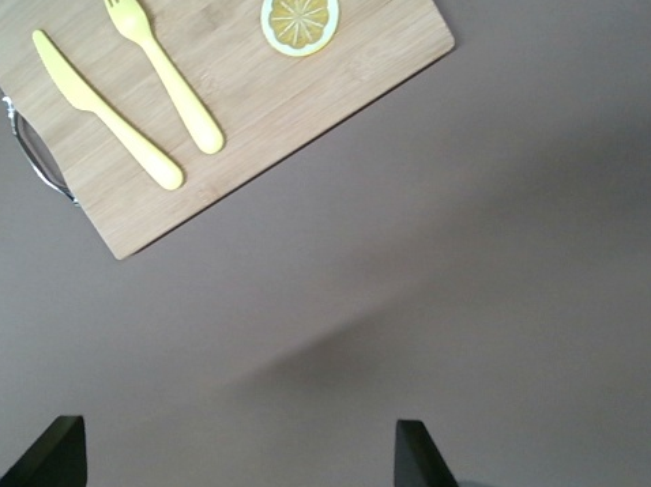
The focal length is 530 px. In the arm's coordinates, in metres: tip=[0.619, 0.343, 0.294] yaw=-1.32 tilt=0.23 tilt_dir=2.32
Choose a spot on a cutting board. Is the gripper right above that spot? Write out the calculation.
Cutting board: pixel (271, 101)
Where the gripper would land: (332, 233)
Offset right in the image ≈ -0.048 m
Offset up in the image ≈ 0.108 m
Image right, in the arm's axes = (cos(yaw), sin(yaw)) = (cos(-1.32), sin(-1.32)) = (0.248, -0.969)
Image up, in the arm's axes = (-sin(yaw), cos(yaw)) = (0.969, 0.248)
Move = offset right × image right + offset up × image up = -0.048 × (0.248, -0.969) + 0.108 × (0.969, 0.248) = (0.093, 0.073) m
Goal = tip + move = (0.619, 0.343) + (0.093, 0.073) = (0.712, 0.416) m
Distance to move = √(0.093² + 0.073²) = 0.118 m
Lined up (within 0.02 m)? 0.118 ≥ 0.02, so no
